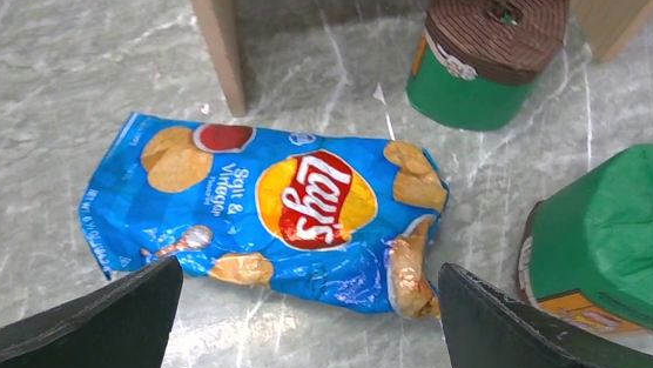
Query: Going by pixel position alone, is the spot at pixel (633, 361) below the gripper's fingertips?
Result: yes
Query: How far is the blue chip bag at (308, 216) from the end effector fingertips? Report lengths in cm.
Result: 20.2 cm
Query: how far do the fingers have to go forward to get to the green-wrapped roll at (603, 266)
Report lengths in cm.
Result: 6.6 cm
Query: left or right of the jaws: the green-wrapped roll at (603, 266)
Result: right
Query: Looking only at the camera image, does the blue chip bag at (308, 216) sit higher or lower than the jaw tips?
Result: higher
